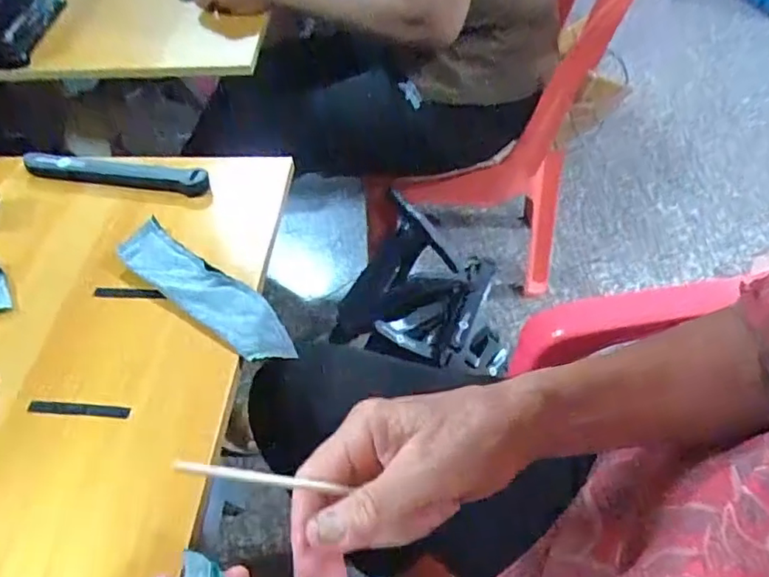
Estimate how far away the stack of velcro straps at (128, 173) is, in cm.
58.7
